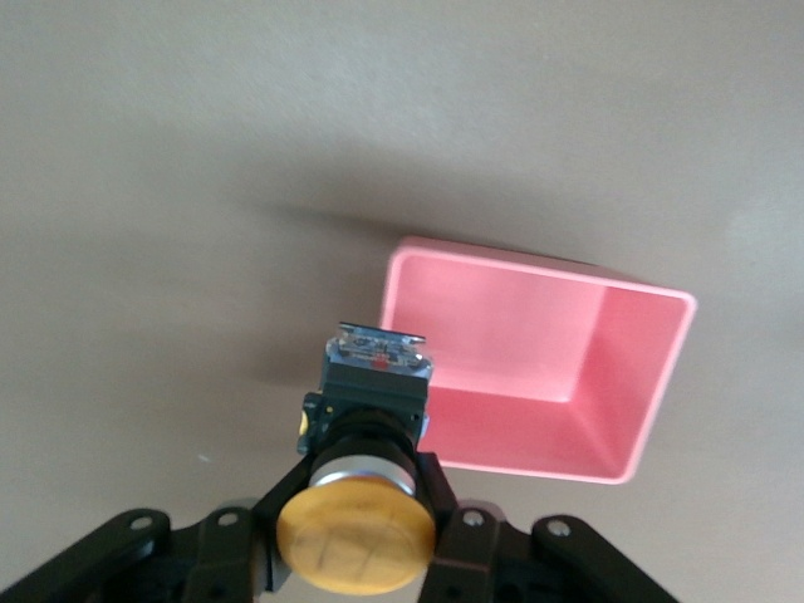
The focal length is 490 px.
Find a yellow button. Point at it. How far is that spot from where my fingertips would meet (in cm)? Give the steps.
Where the fingertips would meet: pixel (373, 480), depth ≈ 16.4 cm
Yellow button: pixel (353, 534), depth ≈ 11.2 cm
Forward = object depth − fingertip depth = 11.2 − 16.4 = -5.2 cm
Right of the fingertips ≈ -0.1 cm
Down from the fingertips ≈ -0.6 cm
Straight-line distance = √(forward² + right² + down²) = √((-5.2)² + (-0.1)² + (-0.6)²) = 5.2 cm
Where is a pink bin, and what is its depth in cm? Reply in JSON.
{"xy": [554, 352], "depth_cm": 30.8}
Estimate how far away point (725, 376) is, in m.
0.324
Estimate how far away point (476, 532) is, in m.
0.111
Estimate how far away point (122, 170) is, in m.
0.259
